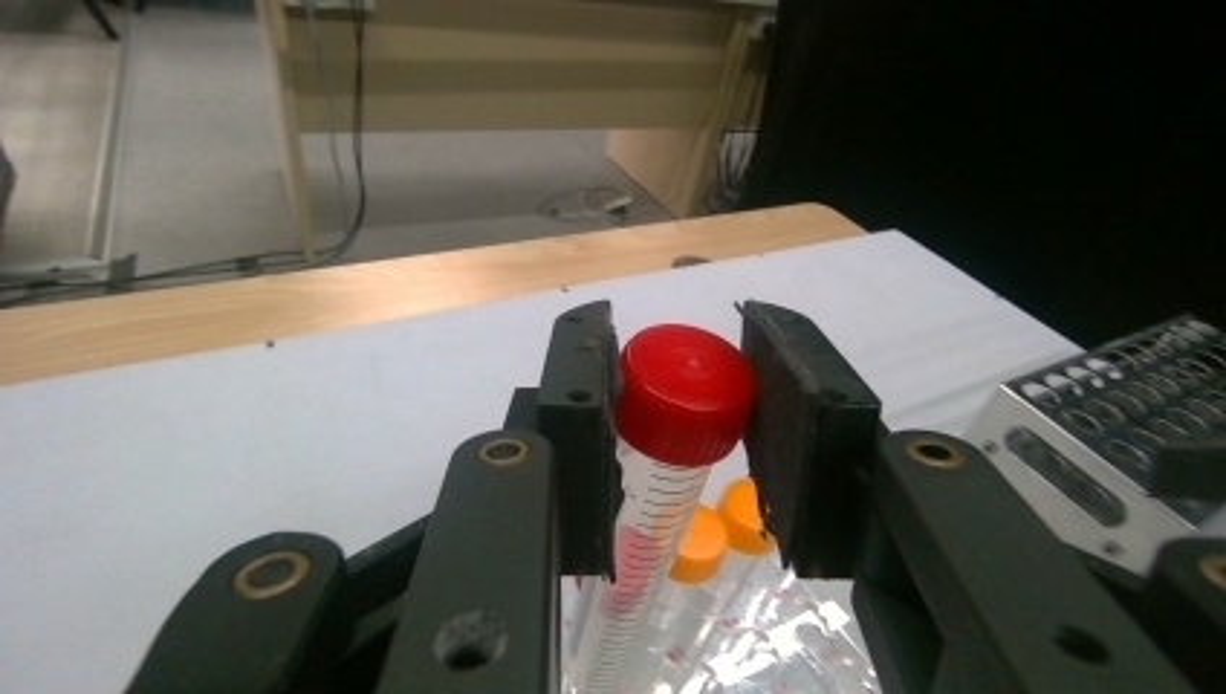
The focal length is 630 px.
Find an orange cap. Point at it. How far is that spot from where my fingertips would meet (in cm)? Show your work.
Where the fingertips would meet: pixel (668, 358), depth ≈ 11.2 cm
Orange cap: pixel (704, 542), depth ≈ 17.4 cm
Ahead = object depth − fingertip depth = 17.4 − 11.2 = 6.2 cm
Right of the fingertips ≈ 1.6 cm
Down from the fingertips ≈ 5.2 cm
Distance = √(ahead² + right² + down²) = √(6.2² + 1.6² + 5.2²) = 8.2 cm
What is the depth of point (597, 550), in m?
0.083
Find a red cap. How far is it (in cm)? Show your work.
Pixel: (686, 397)
Edge pixels: (624, 388), (751, 402)
Span in the image = √((751 − 624)² + (402 − 388)²) = 128 px
Physical span ≈ 2.0 cm
Distance = focal length × physical span ÷ span in the image = 630 × 2.0 ÷ 128 = 9.8 cm
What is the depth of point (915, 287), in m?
0.574
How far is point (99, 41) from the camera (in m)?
2.567
